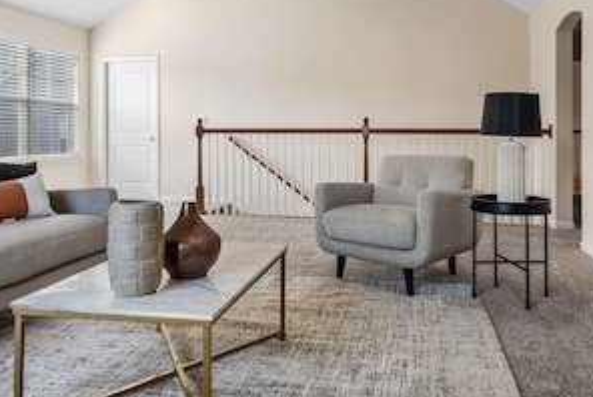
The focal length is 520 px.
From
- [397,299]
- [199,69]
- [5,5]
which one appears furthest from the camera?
[199,69]

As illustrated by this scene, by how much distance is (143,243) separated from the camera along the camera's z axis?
1.85m

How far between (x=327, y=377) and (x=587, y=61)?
11.0 feet

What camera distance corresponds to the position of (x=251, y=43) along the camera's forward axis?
652 centimetres

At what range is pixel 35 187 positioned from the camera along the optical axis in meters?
3.29

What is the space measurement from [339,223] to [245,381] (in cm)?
140

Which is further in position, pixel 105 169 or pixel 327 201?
pixel 105 169

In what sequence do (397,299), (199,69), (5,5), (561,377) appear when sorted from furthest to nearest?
(199,69) → (5,5) → (397,299) → (561,377)

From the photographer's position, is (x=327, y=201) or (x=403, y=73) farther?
(x=403, y=73)

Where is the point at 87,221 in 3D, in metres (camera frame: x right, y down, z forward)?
(-1.25, 0.11, 3.20)

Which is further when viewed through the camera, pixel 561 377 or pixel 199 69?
pixel 199 69

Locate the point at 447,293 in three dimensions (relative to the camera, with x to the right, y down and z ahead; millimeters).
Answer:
(942, 561, 3281)

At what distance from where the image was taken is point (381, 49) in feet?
20.3

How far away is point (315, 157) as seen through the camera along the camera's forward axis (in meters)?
6.46

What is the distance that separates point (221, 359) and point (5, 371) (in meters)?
0.89

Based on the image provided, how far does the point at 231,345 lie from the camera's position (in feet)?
8.34

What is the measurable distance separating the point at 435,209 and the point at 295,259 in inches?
54.9

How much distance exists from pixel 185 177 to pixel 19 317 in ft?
17.1

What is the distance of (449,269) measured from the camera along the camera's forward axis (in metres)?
3.72

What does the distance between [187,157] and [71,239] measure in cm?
398

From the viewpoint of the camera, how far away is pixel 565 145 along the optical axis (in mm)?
5258

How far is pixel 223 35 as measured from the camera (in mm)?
6577

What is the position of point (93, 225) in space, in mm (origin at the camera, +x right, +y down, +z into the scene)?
(-1207, 134, 3191)
